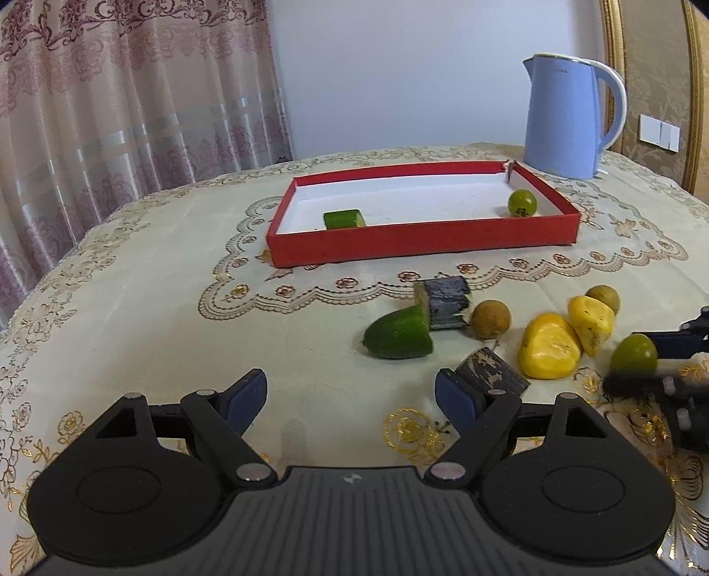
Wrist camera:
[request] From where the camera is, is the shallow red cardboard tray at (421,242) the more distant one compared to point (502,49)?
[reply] no
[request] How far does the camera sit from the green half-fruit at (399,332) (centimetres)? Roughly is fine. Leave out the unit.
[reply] 19
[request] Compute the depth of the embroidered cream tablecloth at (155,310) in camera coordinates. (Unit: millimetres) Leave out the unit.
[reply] 275
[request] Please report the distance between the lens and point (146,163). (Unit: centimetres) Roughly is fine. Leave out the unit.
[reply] 80
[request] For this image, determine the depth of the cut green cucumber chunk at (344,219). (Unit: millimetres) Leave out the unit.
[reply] 304
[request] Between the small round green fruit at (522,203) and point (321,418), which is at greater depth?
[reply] small round green fruit at (522,203)
